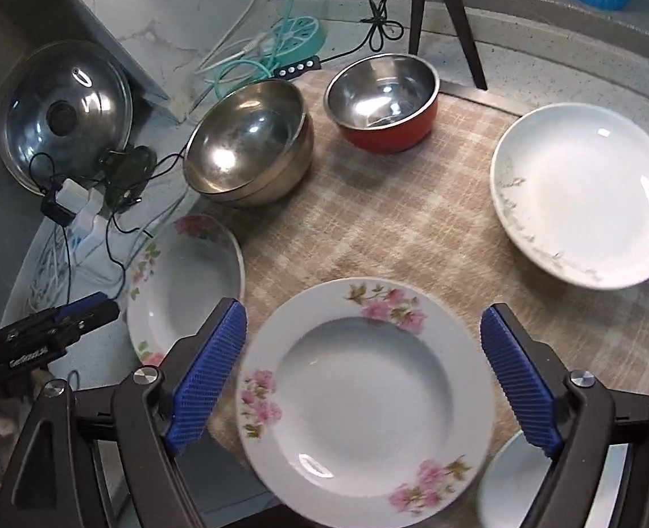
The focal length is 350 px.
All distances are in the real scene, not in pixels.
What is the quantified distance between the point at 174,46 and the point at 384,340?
56.7 centimetres

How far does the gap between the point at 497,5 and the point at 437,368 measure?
1.390ft

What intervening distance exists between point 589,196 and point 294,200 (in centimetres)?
28.6

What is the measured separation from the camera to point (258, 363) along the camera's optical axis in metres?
0.287

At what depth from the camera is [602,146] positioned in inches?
9.08

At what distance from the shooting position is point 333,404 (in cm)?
26.8

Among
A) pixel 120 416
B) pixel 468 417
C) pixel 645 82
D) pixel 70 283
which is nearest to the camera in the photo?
pixel 120 416

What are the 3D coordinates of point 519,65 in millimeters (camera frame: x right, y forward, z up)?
(244, 338, 243)

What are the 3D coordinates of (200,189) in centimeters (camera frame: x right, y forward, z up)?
(-12.4, 32.7, 7.0)

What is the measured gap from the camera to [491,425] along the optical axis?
200mm

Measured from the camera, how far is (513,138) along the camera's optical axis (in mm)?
258

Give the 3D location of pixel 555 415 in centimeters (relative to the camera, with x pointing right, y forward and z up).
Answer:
(5.1, 6.2, -3.7)

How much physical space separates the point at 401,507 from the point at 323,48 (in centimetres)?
59.6

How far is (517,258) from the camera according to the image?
0.820 feet

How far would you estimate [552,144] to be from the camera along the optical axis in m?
0.255

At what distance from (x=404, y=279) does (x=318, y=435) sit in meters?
0.149

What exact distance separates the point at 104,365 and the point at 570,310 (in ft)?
1.910

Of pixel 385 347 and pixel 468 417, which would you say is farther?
pixel 385 347

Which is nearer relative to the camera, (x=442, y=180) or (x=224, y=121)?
(x=442, y=180)

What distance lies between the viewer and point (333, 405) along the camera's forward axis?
26.8 centimetres

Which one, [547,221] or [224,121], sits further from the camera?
[224,121]

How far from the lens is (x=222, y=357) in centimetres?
10.2

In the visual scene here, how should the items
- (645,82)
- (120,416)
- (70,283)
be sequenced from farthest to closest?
(70,283) → (645,82) → (120,416)
